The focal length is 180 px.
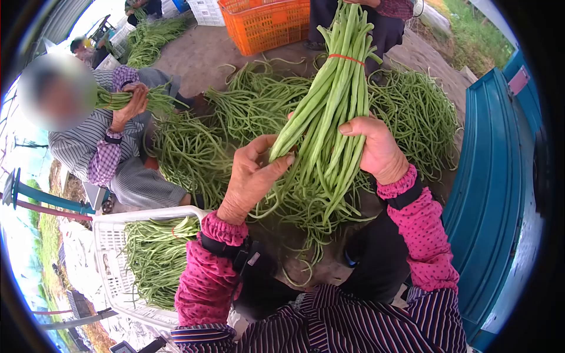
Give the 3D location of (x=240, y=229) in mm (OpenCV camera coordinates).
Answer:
(-46, 84, 255)

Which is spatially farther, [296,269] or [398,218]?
[296,269]

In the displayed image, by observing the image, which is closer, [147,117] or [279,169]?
[279,169]

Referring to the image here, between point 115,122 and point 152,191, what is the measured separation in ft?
0.850

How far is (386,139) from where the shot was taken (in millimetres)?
187

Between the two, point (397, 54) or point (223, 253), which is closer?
point (223, 253)

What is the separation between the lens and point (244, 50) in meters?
0.866

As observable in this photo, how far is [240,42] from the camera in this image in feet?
2.685

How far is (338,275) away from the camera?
24.07 inches

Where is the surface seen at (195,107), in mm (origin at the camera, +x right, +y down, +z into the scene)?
(-416, -353, 882)

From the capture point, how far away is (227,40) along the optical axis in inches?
39.30

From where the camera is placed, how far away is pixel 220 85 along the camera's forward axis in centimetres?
92.1

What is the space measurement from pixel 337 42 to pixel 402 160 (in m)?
0.179

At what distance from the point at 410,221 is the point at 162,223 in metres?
0.676

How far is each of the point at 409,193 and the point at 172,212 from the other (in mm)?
564

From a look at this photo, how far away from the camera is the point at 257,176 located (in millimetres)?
232

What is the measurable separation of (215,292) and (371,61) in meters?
1.122

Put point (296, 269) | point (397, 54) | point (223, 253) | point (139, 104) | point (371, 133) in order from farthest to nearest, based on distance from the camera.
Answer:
point (397, 54)
point (296, 269)
point (139, 104)
point (223, 253)
point (371, 133)

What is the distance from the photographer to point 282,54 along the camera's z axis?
0.969 metres

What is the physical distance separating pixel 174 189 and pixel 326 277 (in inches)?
26.68

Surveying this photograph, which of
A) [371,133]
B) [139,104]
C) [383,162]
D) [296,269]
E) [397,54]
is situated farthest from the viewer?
[397,54]

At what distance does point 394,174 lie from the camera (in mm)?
215

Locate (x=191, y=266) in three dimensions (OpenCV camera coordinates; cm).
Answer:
(-13.1, 15.3, 24.4)
